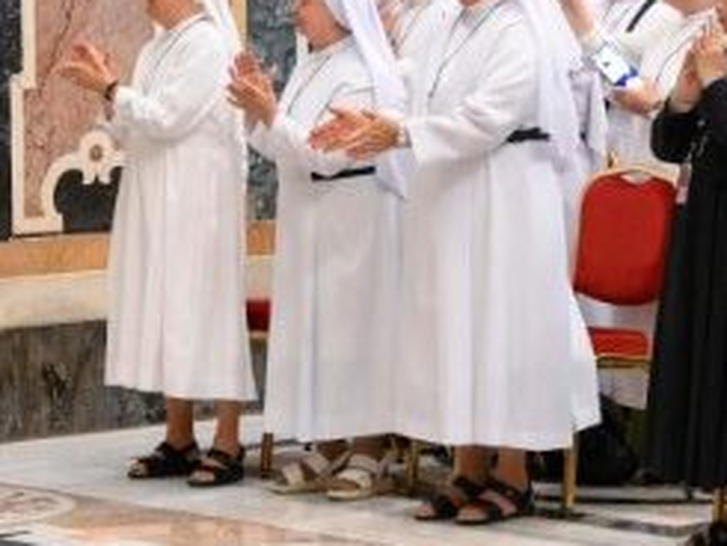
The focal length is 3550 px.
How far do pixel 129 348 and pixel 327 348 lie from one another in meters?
0.73

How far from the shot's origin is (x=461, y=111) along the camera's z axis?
9477 mm

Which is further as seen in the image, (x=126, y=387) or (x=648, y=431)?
(x=126, y=387)

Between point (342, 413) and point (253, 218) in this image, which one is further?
point (253, 218)

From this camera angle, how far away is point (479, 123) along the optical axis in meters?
9.46

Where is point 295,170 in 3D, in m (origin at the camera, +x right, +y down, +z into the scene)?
(-0.20, -0.30, 10.23)

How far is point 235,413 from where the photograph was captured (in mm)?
10538

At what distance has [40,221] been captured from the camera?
11.4 meters

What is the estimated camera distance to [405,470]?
10523 mm

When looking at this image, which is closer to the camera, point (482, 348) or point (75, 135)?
point (482, 348)

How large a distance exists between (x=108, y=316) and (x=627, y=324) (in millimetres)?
1790

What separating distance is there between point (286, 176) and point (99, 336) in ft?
4.83

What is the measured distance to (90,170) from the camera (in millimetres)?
11514

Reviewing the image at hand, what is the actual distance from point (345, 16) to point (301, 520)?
1504mm

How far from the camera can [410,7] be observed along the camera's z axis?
10.2m

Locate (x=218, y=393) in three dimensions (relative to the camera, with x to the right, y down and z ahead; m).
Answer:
(-0.43, 0.35, 10.44)

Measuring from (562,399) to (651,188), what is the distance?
757 millimetres

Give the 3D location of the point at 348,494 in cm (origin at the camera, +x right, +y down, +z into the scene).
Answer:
(-4, 63, 1020)

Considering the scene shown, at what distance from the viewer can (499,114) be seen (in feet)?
31.0

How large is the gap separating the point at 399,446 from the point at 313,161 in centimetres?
114

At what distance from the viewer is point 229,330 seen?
411 inches
